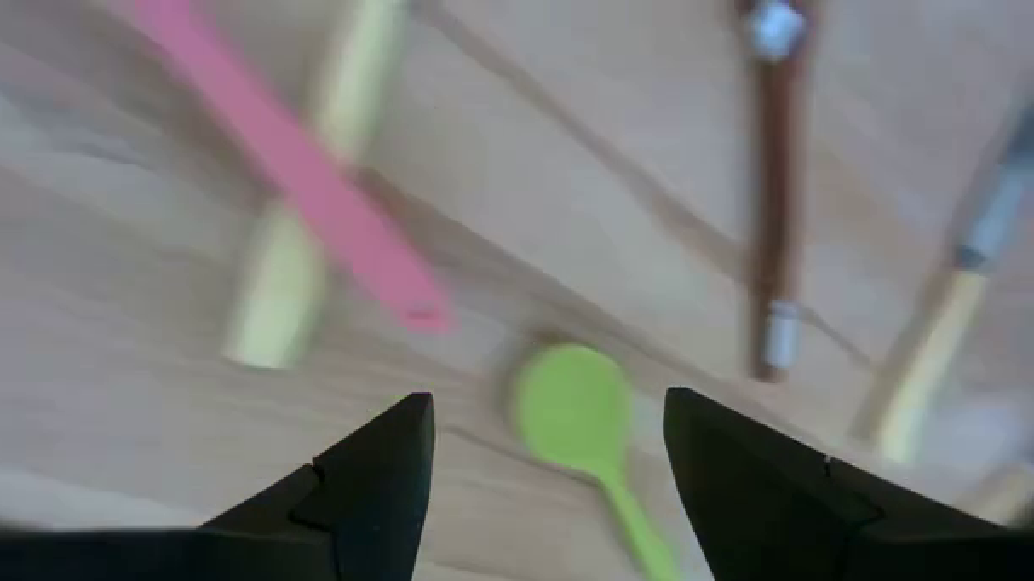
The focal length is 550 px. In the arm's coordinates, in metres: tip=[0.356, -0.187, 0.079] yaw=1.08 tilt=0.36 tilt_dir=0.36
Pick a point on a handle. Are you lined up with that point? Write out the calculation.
Handle: pixel (922, 372)
Where the gripper would land: (460, 245)
Gap right in the picture ≈ 0.233 m
Gap up in the picture ≈ -0.101 m
Picture right, in the arm's axes = (cos(yaw), sin(yaw)) = (cos(1.08), sin(1.08)) = (0.471, 0.882)
Picture up, in the arm's axes = (-sin(yaw), cos(yaw)) = (-0.882, 0.471)
Move = gap right × picture right + gap up × picture up = 0.233 × (0.471, 0.882) + (-0.101) × (-0.882, 0.471) = (0.199, 0.158) m
Target = tip + move = (0.356, -0.187) + (0.199, 0.158) = (0.555, -0.029) m
Distance to move = √(0.199² + 0.158²) = 0.254 m
Lined up (within 0.02 m)? 0.254 ≥ 0.02, so no
